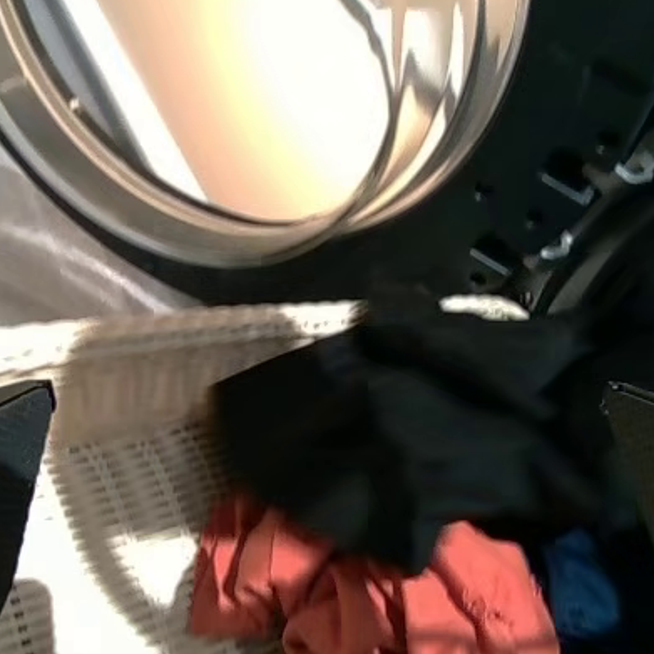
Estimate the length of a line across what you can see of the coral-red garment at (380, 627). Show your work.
True size ~ 15.3 cm
Opposite edges: (192, 604), (557, 650)
Size in the image = sqrt((557 - 192)**2 + (650 - 604)**2) = 368 px
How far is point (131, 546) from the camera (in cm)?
28.0
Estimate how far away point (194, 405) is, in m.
0.309
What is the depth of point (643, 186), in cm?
34.8
